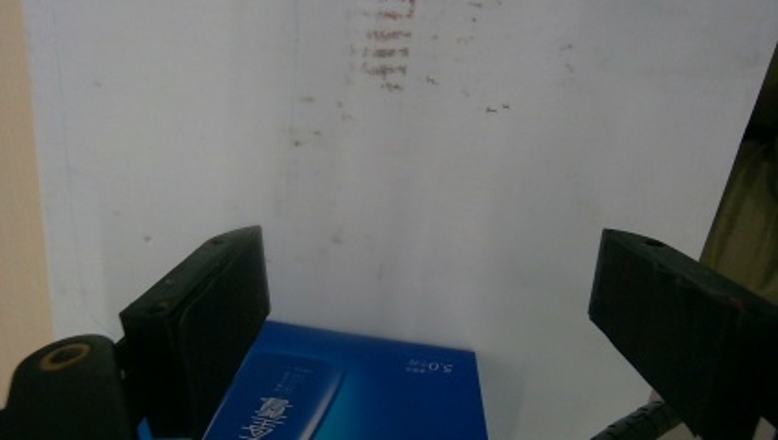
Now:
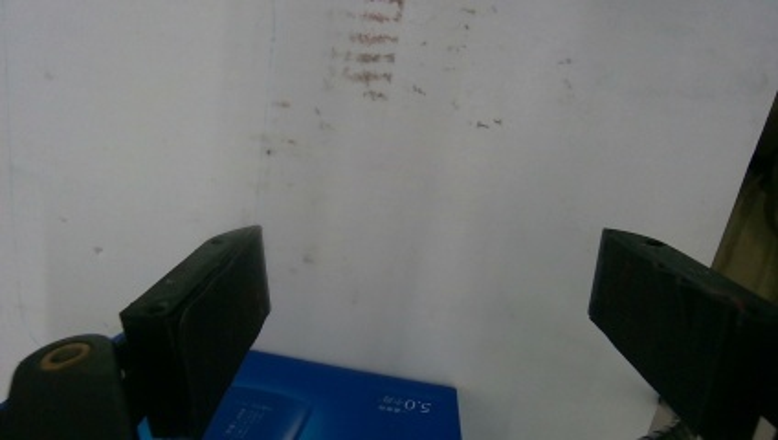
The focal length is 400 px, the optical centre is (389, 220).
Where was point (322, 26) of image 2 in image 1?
[340, 25]
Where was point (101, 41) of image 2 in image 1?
[142, 49]
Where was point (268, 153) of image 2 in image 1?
[296, 144]
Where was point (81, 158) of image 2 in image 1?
[128, 156]
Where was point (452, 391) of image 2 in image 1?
[471, 354]
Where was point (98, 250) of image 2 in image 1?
[147, 238]
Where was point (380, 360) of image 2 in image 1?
[405, 328]
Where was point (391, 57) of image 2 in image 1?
[405, 51]
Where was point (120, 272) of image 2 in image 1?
[167, 257]
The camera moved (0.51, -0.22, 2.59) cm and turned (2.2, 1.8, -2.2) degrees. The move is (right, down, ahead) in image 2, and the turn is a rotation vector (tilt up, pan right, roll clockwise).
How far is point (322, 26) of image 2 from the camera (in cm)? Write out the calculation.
In image 1: (340, 25)
Lens distortion: small
With the camera's turn undone = (340, 25) rotated by (-2.2, -1.8, 2.2) degrees = (335, 41)
Parallax in y = 41 − 26 = 15 px
Pixels from centre = 41 − 220 = -179 px
Depth = (focal length × move down − pixels from centre × move ahead) ÷ parallax = (400 × (-0.22) − (-179) × 2.59) ÷ 15 = (-88 − (-463.61)) ÷ 15 = 375.61 ÷ 15 = 25.0 cm
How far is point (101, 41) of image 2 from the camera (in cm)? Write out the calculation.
In image 1: (142, 49)
Lens distortion: small
With the camera's turn undone = (142, 49) rotated by (-2.2, -1.8, 2.2) degrees = (135, 54)
Parallax in x = 135 − 101 = 34 px
Pixels from centre = 135 − 389 = -254 px
Depth = (focal length × move right − pixels from centre × move ahead) ÷ parallax = (400 × 0.51 − (-254) × 2.59) ÷ 34 = (204 − (-657.86)) ÷ 34 = 861.86 ÷ 34 = 25.3 cm
